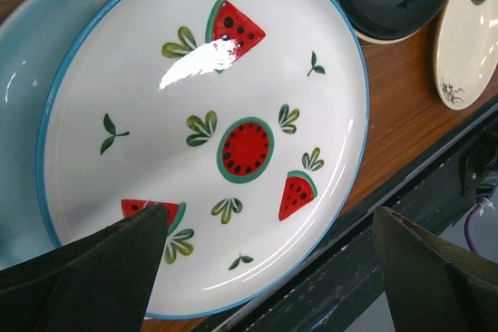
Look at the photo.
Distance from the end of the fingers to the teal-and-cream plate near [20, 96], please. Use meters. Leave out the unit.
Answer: 0.111
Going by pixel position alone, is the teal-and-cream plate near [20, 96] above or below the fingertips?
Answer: above
